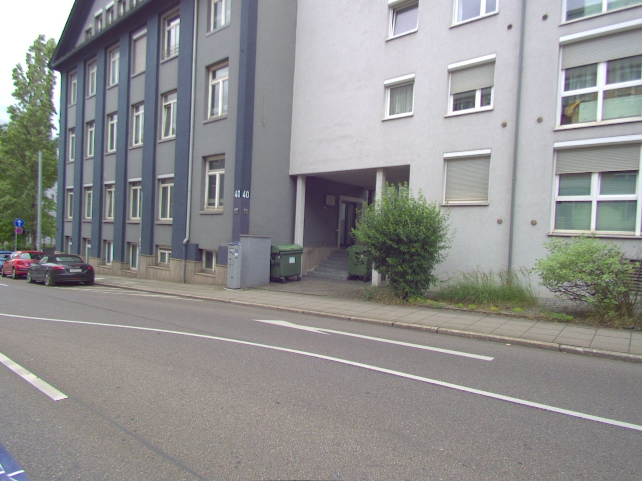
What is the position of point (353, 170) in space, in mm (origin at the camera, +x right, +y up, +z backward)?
(1228, 2571, -15300)

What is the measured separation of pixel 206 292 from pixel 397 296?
6.80 m

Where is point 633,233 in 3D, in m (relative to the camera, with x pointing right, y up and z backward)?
(7.54, 0.17, -10.08)

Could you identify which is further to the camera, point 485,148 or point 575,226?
point 485,148

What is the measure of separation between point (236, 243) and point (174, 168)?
581 cm

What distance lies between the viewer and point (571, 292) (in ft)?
28.8

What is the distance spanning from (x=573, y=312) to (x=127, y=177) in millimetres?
20225

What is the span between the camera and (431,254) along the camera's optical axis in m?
10.6

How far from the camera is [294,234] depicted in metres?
17.1

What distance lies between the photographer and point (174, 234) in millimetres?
17532

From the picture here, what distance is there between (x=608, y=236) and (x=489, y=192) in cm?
310

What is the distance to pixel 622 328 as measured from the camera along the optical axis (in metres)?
7.79

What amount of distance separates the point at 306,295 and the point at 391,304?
10.0ft

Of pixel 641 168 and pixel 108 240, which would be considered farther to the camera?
pixel 108 240

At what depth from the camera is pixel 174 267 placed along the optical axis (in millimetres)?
17451

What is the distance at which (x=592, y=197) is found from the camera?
10.6 m

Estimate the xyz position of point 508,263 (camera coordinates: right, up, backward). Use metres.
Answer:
(5.28, -0.62, -11.64)

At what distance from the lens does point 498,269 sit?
38.7ft

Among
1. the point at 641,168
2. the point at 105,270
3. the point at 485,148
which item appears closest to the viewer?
the point at 641,168

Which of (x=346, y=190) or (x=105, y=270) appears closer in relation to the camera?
(x=346, y=190)

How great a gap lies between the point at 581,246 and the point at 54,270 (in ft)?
59.4

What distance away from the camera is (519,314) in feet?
29.7

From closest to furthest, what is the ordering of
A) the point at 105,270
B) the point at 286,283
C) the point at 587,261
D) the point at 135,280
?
the point at 587,261 → the point at 286,283 → the point at 135,280 → the point at 105,270
